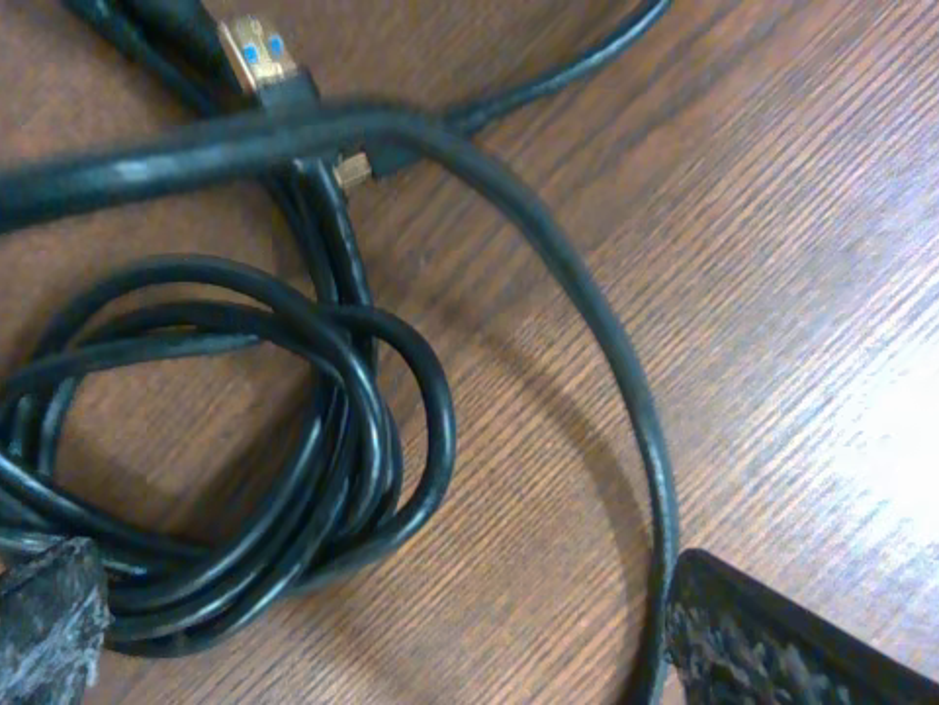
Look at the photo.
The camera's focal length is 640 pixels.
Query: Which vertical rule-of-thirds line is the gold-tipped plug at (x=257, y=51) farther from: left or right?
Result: right
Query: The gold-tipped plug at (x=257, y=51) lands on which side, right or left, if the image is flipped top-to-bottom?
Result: left
